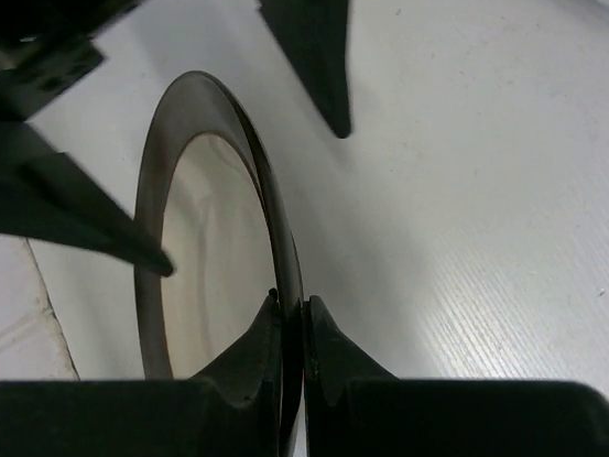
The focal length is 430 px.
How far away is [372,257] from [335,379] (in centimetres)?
19.6

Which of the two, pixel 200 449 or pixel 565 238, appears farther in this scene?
pixel 565 238

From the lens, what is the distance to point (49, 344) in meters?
0.315

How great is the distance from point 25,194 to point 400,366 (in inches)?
8.55

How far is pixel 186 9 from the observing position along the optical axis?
0.323 metres

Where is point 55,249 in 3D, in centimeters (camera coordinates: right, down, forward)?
(-19.4, 1.6, 32.7)

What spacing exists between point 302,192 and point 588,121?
17.4 centimetres

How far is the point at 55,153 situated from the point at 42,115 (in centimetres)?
24.4

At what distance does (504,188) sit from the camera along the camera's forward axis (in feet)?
0.844

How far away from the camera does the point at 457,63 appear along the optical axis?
0.894 ft

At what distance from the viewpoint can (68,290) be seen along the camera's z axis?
12.63 inches

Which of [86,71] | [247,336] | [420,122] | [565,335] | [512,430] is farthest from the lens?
[420,122]

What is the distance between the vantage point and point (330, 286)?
0.274m

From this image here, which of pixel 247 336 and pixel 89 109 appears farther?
pixel 89 109

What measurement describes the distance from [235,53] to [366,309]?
20.1cm

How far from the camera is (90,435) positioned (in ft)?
0.100

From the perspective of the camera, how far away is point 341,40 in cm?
14.5

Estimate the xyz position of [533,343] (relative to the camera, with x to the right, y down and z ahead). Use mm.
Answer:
(129, 65, 244)

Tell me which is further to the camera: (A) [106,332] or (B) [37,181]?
(A) [106,332]

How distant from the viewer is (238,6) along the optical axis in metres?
0.313

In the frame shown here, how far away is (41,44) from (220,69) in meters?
0.198

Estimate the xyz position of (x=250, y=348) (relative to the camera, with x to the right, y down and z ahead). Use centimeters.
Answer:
(-1.3, 2.7, 9.6)

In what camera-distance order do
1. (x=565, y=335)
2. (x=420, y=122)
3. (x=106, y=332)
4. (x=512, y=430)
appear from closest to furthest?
(x=512, y=430), (x=565, y=335), (x=420, y=122), (x=106, y=332)
